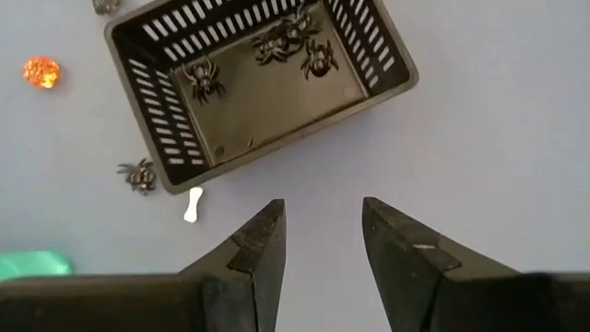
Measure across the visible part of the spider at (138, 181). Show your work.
Real span ≈ 2.3 cm
Endpoints: (134, 165), (141, 193)
Apparent span = √((141 - 134)² + (193 - 165)²) = 29 px
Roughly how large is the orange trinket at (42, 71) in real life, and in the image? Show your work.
Real span ≈ 2.5 cm
Endpoints: (42, 56), (42, 88)
Apparent span = 88 - 56 = 32 px
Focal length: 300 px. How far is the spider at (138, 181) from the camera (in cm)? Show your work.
Depth = focal length × real span / apparent span = 300 × 2.3 / 29 = 23.8 cm
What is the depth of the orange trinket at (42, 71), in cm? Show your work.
Depth = focal length × real span / apparent span = 300 × 2.5 / 32 = 23.4 cm
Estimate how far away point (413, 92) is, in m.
0.217
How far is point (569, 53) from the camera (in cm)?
21.1
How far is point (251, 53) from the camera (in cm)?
22.5
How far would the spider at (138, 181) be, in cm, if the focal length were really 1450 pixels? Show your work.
Depth = focal length × real span / apparent span = 1450 × 2.3 / 29 = 115.0 cm
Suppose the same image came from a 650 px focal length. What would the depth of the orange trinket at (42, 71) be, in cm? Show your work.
Depth = focal length × real span / apparent span = 650 × 2.5 / 32 = 50.8 cm
